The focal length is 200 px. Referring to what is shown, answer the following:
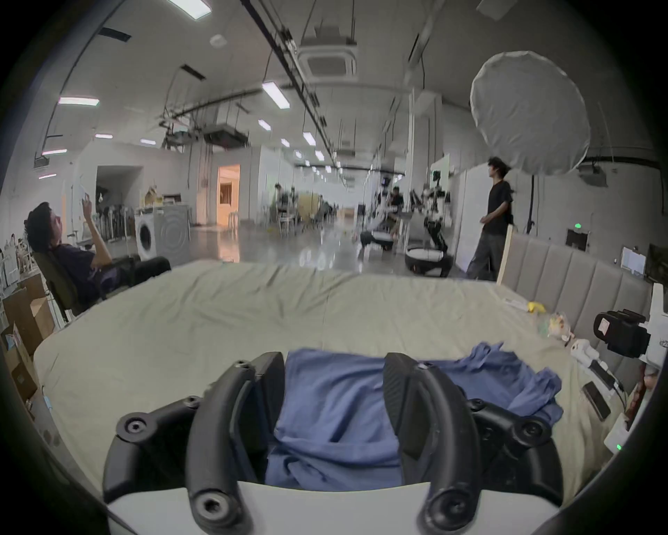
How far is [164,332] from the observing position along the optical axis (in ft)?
1.289

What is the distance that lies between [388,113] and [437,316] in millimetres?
7523

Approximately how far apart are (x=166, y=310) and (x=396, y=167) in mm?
7644

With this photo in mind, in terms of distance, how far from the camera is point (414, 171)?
16.802 ft

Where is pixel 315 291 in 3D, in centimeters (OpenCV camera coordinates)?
(-7.5, 9.0, 76.7)

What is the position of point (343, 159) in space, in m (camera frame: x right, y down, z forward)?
(0.345, -4.230, 6.933)

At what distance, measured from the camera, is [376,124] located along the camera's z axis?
6.134 meters

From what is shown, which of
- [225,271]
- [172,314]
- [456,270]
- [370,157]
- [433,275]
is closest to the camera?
[172,314]

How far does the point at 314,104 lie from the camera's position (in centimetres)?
553.6

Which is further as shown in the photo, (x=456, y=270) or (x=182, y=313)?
(x=456, y=270)

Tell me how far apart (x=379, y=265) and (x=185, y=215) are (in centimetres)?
289.0

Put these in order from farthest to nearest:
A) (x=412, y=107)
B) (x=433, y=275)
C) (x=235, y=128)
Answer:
(x=235, y=128)
(x=412, y=107)
(x=433, y=275)

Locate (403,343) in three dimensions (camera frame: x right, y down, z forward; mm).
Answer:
(185, 200, 483)

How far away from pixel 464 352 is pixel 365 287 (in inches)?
19.43

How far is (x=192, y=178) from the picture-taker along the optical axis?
535.9 cm

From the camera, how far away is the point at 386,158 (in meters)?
6.473

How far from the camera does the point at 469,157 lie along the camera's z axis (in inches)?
203.26

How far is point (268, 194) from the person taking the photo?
6683 mm

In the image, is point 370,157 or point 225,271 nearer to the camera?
point 225,271

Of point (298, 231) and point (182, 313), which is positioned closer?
point (182, 313)

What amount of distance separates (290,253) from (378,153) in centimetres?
571.3

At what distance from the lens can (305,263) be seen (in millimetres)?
3111

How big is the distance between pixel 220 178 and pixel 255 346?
7.837 meters
